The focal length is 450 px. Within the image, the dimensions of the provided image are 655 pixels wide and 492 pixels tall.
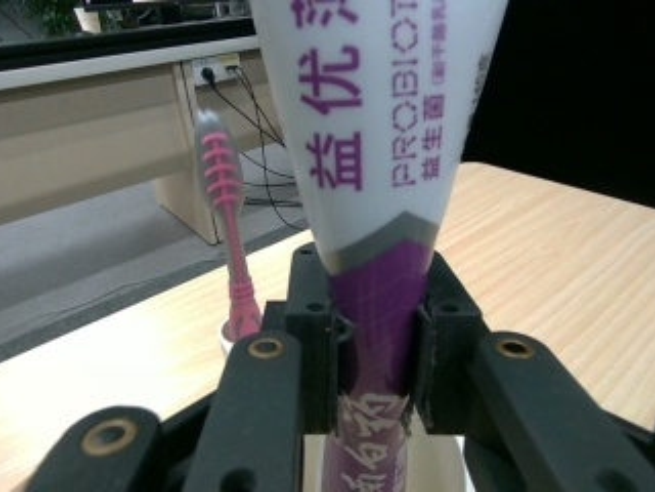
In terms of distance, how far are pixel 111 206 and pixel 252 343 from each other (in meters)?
2.316

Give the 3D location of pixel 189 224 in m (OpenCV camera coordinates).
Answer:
(-0.578, -0.090, 1.858)

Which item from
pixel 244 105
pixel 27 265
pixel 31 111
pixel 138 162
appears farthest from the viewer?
pixel 27 265

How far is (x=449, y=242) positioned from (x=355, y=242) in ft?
1.156

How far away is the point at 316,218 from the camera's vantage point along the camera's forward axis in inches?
2.83

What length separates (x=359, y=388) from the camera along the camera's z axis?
8.6 centimetres

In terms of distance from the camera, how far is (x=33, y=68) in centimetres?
79.9

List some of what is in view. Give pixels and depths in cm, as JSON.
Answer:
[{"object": "toothpaste tube", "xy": [373, 152], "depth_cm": 6.1}, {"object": "pink toothbrush", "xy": [226, 220], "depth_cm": 13.2}]

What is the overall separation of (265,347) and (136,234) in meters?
1.967

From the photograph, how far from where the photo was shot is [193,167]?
5.122 ft

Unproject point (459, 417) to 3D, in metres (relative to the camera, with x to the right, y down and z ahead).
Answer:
(0.024, 0.031, 0.080)

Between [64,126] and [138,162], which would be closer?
[64,126]

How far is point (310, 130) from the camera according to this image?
6.1cm

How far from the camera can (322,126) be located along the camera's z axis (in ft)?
0.197

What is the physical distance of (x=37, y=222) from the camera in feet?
6.640

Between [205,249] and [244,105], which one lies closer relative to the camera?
[244,105]

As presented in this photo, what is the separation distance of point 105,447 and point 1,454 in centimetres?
26.2

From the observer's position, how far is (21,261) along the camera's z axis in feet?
5.708
